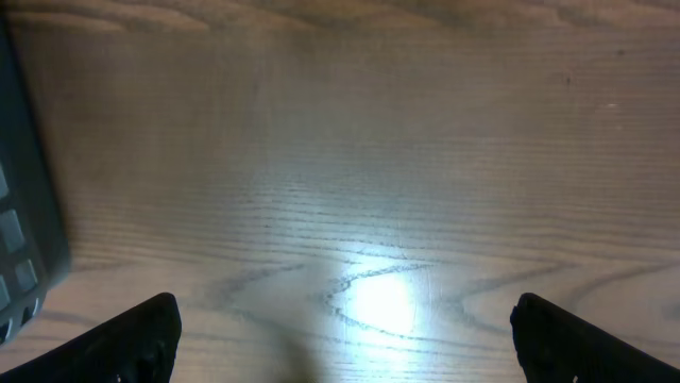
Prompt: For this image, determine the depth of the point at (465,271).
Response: 28.9 centimetres

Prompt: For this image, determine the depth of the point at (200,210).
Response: 27.9 centimetres

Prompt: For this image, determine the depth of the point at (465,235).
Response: 28.0 centimetres

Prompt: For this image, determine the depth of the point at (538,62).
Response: 24.4 centimetres

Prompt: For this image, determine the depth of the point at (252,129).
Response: 26.1 centimetres

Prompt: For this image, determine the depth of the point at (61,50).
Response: 24.8 centimetres

